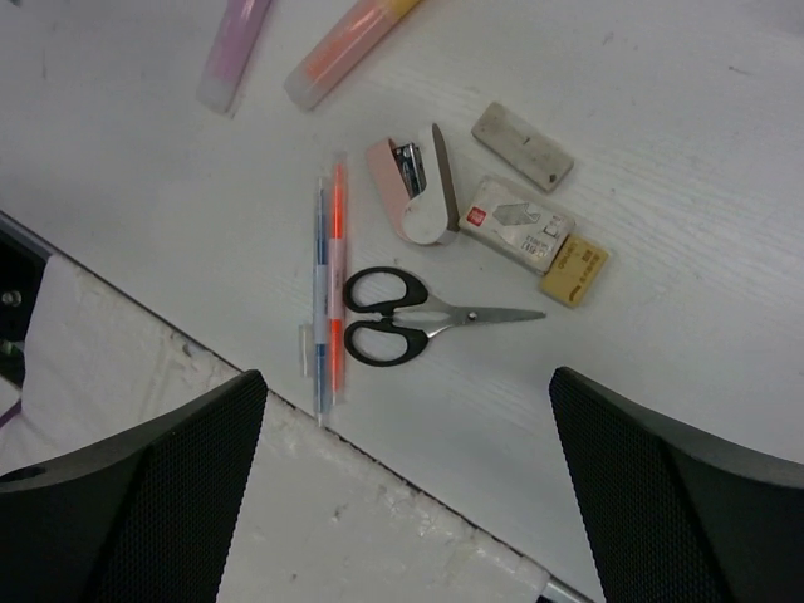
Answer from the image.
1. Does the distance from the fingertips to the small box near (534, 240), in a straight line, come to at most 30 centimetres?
yes
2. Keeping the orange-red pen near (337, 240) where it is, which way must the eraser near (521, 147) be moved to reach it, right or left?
left
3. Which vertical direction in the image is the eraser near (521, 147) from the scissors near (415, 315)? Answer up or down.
up
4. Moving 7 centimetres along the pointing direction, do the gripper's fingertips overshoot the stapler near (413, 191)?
no
